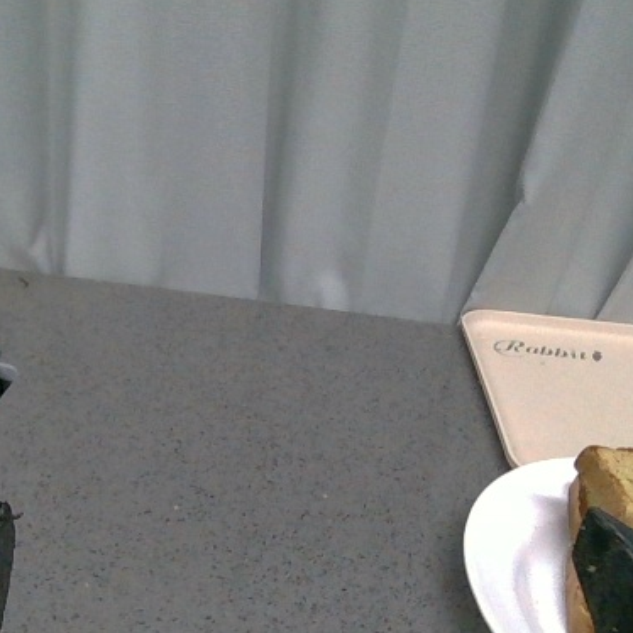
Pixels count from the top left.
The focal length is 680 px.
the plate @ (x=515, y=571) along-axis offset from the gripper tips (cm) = 20.3
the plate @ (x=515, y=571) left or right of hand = right
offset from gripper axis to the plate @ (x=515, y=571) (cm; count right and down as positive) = 15.3, 20.2
